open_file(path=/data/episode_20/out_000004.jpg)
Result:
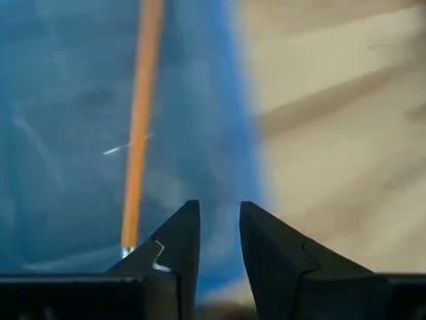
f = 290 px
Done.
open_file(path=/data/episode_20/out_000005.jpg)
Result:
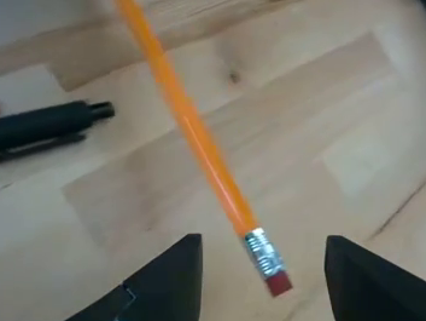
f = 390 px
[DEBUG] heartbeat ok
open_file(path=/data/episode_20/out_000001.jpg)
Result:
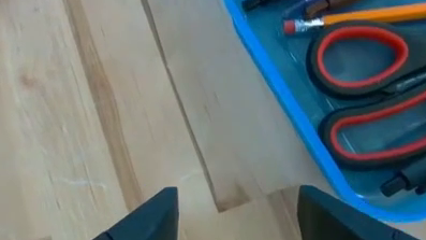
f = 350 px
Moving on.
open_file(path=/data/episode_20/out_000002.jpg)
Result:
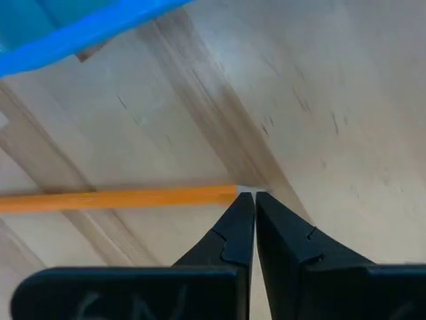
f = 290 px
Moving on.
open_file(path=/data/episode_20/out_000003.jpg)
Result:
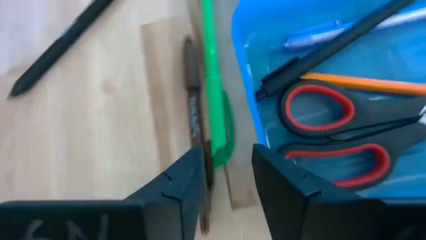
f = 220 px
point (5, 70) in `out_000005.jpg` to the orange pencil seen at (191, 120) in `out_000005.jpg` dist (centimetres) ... 7.1
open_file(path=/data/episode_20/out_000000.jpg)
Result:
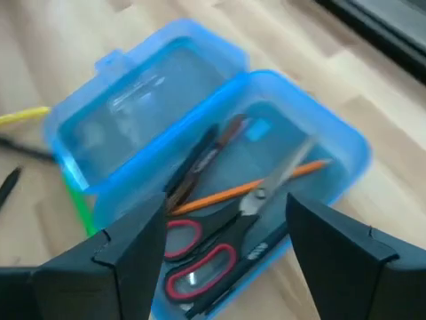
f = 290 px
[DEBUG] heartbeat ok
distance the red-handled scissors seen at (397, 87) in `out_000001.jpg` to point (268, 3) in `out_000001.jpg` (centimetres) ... 7.7
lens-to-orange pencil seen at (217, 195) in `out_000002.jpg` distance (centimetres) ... 12.0
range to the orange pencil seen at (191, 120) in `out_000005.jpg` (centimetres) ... 16.7
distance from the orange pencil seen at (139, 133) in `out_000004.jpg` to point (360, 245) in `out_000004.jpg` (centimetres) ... 17.4
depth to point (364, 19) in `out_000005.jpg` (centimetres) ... 25.9
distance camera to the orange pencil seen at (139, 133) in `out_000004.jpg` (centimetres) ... 17.3
